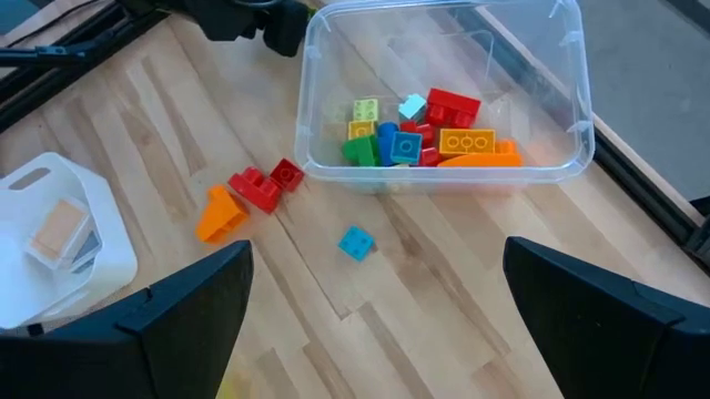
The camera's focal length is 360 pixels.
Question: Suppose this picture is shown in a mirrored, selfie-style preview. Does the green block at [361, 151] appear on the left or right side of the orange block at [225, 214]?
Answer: left

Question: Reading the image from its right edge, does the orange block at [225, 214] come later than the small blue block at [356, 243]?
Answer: yes

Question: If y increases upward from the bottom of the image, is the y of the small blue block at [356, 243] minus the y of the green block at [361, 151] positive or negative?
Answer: negative

